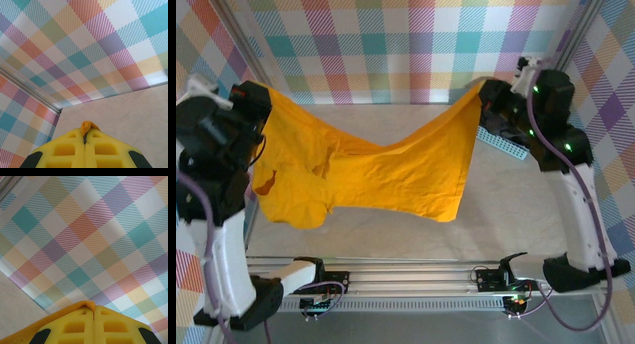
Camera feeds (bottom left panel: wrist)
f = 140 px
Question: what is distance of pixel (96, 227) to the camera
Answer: 0.580m

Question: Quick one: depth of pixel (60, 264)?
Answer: 0.677m

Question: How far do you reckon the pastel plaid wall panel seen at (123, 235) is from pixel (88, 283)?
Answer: 0.289m

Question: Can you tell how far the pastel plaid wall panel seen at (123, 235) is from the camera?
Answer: 0.580m

